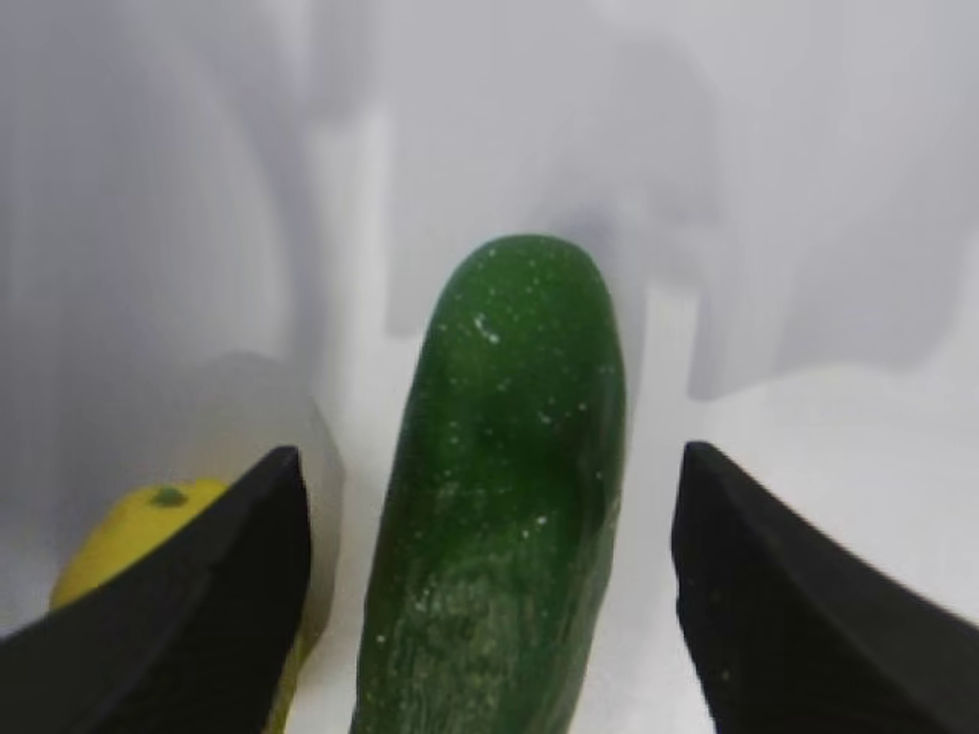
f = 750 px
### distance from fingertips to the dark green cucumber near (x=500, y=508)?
0.3 centimetres

